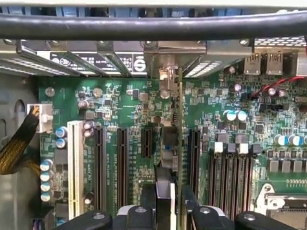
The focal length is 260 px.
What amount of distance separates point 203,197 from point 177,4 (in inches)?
7.53

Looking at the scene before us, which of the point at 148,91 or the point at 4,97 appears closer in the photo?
the point at 4,97

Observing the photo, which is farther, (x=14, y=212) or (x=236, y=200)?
(x=236, y=200)

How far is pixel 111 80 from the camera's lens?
0.22 metres

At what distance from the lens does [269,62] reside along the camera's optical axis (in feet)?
0.67

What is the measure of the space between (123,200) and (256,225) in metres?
0.14

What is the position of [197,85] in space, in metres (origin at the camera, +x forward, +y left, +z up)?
(0.222, -0.038, 0.025)

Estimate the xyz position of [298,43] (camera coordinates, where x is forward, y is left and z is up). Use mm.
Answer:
(177, -99, 49)

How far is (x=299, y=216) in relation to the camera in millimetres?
225

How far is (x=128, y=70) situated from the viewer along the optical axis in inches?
7.47

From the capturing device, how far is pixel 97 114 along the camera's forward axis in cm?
22.2

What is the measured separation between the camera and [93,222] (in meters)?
0.10

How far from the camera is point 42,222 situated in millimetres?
203

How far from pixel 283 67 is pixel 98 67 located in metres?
0.15

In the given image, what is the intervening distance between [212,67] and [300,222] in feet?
0.57

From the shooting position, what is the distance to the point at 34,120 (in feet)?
0.58

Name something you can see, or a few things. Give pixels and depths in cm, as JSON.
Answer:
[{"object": "motherboard", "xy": [103, 107], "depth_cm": 22.3}]

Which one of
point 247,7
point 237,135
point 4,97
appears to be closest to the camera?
point 247,7
